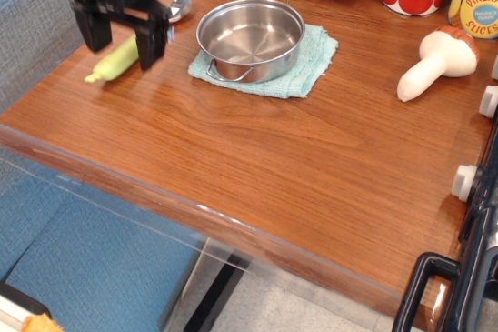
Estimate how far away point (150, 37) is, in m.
0.469
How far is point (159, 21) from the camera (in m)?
0.472
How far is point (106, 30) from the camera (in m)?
0.520
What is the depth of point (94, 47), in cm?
51.2
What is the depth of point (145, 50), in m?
0.481
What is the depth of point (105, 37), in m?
0.523
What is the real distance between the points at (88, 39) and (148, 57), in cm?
6.5
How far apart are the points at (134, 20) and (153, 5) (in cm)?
2.5
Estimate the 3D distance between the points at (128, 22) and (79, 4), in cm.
4.6
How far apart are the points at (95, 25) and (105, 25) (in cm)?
1.5
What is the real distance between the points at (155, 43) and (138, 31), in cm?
1.8
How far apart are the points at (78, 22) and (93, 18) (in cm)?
1.3
